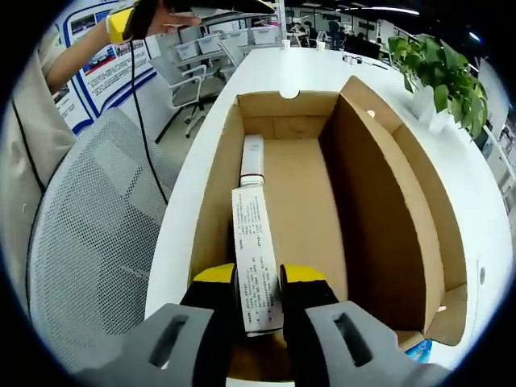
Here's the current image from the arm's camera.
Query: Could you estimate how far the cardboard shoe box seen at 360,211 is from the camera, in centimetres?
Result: 16.1 cm or so.
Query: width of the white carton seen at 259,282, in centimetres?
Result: I'd put it at 2.6 cm.
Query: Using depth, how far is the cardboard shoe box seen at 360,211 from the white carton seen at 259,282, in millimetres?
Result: That's roughly 132 mm.
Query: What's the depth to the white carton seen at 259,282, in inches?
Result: It's 3.9 in away.
